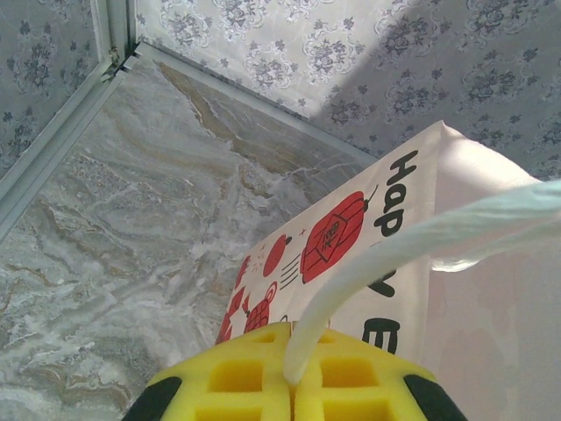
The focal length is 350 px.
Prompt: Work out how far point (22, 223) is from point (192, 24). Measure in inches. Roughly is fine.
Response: approx. 12 in

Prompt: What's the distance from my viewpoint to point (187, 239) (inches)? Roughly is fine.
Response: approx. 14 in

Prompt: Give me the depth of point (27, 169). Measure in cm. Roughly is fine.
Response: approx. 36 cm

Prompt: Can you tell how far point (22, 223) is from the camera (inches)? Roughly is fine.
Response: approx. 12 in

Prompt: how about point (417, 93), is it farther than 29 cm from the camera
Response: yes

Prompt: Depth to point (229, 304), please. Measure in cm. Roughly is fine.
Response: approx. 33 cm

